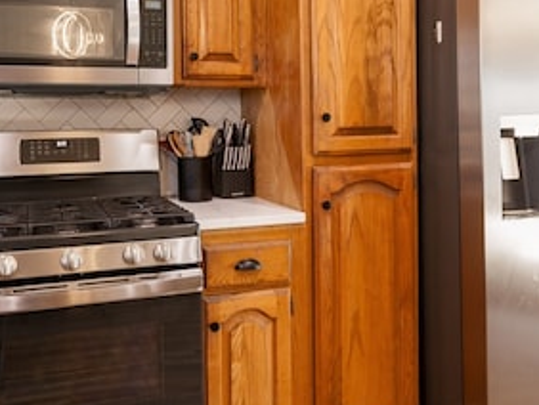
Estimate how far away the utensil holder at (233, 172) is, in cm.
248.8
